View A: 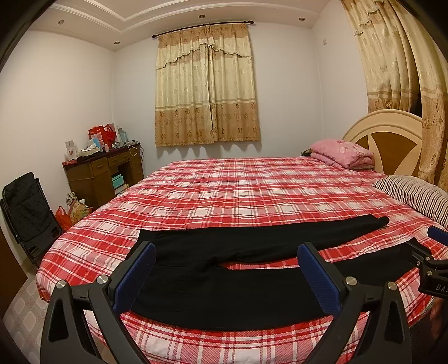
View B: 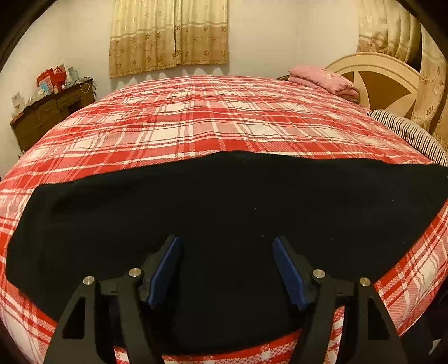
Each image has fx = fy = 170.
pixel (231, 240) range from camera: 0.4 ft
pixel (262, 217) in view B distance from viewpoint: 0.4 ft
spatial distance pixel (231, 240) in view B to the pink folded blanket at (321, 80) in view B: 4.5 ft
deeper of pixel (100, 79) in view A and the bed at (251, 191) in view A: pixel (100, 79) in view A
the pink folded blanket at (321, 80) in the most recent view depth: 3.0 ft
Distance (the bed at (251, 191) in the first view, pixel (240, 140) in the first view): 5.4 ft
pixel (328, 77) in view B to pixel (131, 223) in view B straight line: 4.8 ft
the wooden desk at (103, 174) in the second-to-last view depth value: 5.3 ft
